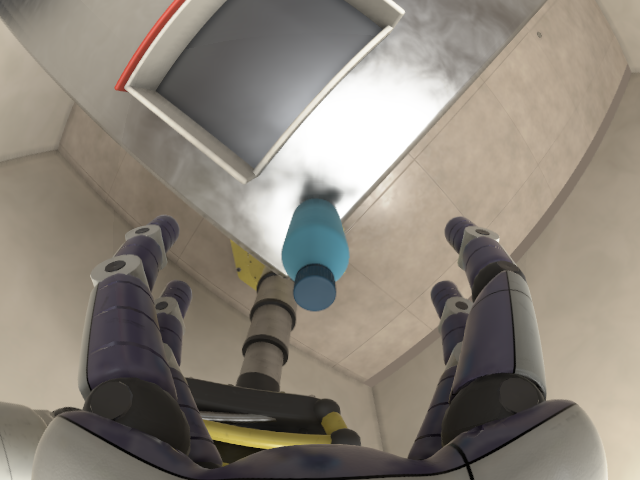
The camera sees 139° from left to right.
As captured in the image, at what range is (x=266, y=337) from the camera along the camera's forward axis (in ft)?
2.109

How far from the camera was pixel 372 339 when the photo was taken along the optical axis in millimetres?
1549

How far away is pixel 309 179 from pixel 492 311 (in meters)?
0.309

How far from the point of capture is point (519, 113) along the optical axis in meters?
1.039

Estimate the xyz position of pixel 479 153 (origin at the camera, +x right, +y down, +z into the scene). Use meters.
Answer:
(0.822, -0.446, 1.135)

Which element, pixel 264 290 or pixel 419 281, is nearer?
pixel 264 290

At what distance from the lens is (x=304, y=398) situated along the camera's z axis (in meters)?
0.406

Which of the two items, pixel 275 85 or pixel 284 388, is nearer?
pixel 275 85

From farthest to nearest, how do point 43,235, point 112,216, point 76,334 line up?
point 112,216 > point 43,235 > point 76,334

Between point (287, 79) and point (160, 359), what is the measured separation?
13.37 inches

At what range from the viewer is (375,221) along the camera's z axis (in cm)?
126.9

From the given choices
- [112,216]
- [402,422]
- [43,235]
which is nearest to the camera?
[43,235]

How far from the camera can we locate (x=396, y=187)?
1207 millimetres

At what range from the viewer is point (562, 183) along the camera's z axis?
3.847ft

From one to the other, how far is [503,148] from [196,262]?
5.889 ft

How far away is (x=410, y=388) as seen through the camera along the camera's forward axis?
1457 mm

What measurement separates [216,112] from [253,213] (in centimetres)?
15.5

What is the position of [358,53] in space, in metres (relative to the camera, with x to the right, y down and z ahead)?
(0.047, -0.229, 0.265)

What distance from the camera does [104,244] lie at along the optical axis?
3.330 feet

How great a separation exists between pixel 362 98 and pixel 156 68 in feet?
0.939

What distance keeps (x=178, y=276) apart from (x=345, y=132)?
1304 millimetres

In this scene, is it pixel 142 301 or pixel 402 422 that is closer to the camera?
pixel 142 301

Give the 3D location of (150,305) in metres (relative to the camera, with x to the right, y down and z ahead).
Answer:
(-0.068, 0.026, 0.088)
